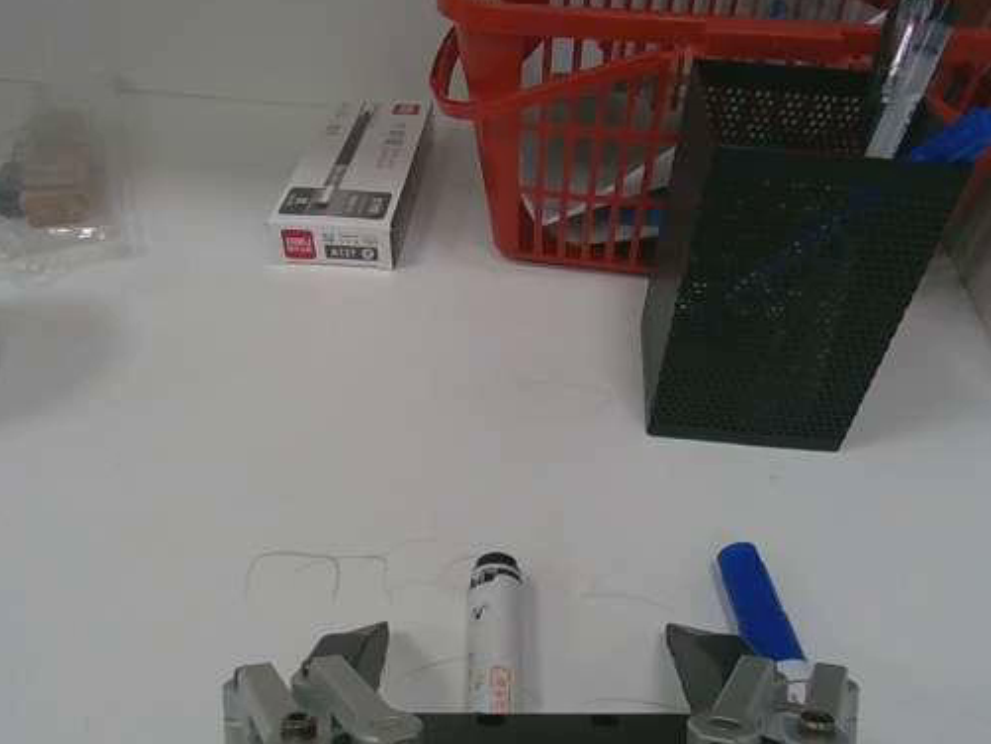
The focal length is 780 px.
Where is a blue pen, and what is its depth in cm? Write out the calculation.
Pixel: (758, 604)
Edge pixels: (731, 617), (778, 596)
Size in pixels = √((778 − 731)² + (617 − 596)²) = 51 px
Real size ≈ 1.5 cm
Depth = focal length × real size ÷ size in pixels = 780 × 1.5 ÷ 51 = 22.9 cm
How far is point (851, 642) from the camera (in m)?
0.23
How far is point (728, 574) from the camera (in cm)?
23.4
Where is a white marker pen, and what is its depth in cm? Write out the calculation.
Pixel: (495, 638)
Edge pixels: (467, 633), (529, 633)
Size in pixels = 529 − 467 = 62 px
Real size ≈ 1.7 cm
Depth = focal length × real size ÷ size in pixels = 780 × 1.7 ÷ 62 = 21.4 cm
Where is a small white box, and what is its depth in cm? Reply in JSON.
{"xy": [353, 186], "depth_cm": 37.4}
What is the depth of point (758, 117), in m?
0.27
